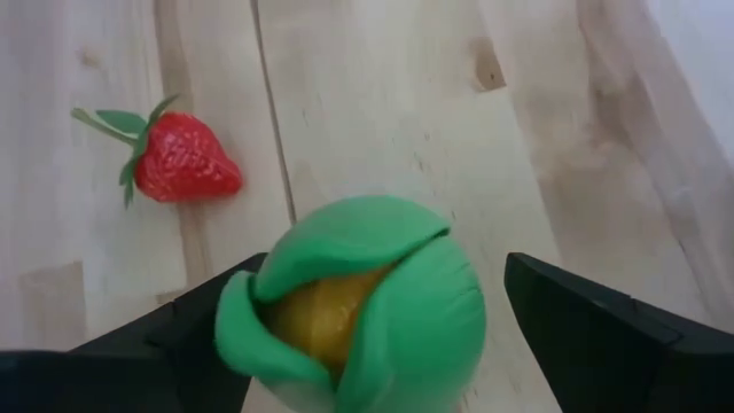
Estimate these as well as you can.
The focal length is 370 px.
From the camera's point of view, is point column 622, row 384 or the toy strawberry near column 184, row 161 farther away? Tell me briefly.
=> The toy strawberry near column 184, row 161, by depth.
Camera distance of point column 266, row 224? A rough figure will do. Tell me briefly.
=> I'd estimate 5 inches.
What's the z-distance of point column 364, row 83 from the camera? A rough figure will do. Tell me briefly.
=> 6 inches, roughly.
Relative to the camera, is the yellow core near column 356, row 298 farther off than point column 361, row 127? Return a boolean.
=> false
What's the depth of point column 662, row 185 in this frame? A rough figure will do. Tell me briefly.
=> Depth: 5 inches.
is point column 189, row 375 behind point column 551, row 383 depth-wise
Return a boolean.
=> false
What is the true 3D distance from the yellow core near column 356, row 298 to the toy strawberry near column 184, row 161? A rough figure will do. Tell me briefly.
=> I get 3 inches.
